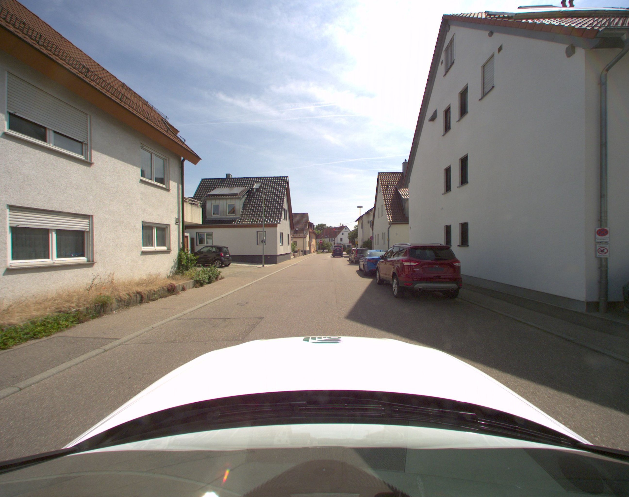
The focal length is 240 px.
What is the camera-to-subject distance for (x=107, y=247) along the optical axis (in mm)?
6889

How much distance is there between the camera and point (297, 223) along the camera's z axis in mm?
53932

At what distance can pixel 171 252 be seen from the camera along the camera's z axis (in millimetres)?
9638

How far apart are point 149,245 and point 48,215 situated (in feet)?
11.3

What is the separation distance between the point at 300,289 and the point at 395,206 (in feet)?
55.1

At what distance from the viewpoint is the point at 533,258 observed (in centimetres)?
656

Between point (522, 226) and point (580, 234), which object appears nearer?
point (580, 234)

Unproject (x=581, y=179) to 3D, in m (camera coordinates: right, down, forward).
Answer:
(5.91, -1.51, 5.29)

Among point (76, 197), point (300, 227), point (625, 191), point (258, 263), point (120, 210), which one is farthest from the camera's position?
point (300, 227)

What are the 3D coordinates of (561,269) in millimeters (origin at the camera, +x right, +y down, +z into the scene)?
(5936, 545, 5759)

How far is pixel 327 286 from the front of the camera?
929 centimetres

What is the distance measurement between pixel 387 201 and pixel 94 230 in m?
21.4

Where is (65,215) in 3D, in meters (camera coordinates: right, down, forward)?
(-6.27, -0.76, 5.83)

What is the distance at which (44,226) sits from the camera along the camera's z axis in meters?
5.42

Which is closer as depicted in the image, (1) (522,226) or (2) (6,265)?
(2) (6,265)

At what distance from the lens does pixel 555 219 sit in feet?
19.3

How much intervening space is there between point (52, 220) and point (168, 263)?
13.5 ft

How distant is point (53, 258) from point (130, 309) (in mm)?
2064

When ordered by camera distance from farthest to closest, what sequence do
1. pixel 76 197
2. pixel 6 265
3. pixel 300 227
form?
pixel 300 227, pixel 76 197, pixel 6 265

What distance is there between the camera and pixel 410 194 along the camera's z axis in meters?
16.4

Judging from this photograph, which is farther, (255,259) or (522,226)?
(255,259)

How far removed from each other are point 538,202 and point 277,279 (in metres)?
10.3

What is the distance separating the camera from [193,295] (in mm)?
7712
